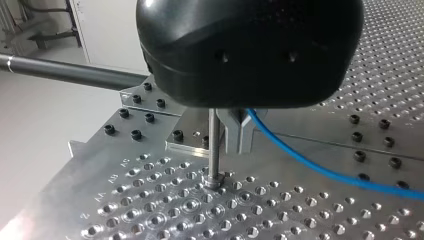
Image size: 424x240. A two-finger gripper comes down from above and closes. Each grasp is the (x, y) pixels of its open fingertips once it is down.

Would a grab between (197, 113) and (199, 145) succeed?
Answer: No

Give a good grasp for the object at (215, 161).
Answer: [[201, 150], [227, 153]]

